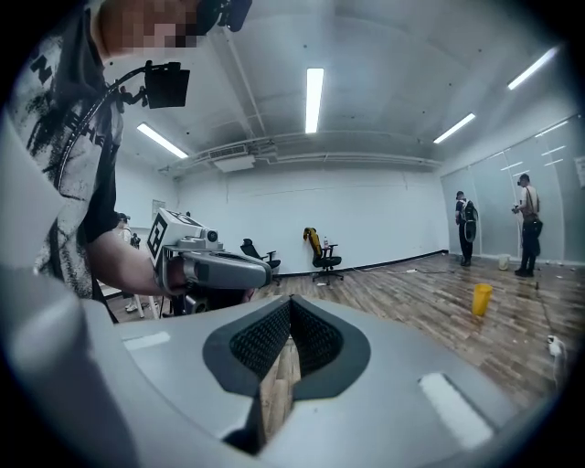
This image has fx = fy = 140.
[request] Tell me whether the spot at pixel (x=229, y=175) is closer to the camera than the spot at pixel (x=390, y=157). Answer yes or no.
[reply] no
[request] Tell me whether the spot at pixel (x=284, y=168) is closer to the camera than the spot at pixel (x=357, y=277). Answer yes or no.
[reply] no
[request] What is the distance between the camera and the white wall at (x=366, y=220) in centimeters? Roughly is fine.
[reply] 332 cm
